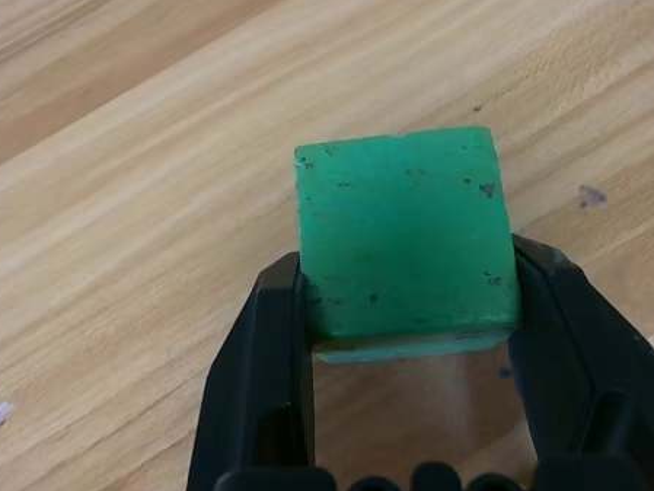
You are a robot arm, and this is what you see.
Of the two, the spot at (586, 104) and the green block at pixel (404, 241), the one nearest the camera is the green block at pixel (404, 241).
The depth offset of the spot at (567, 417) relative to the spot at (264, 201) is -6.9 centimeters.
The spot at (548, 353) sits 9.5 centimeters from the camera.
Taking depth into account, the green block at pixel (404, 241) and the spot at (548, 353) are 3.1 centimeters apart.
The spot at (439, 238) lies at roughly 10.5 centimeters from the camera.
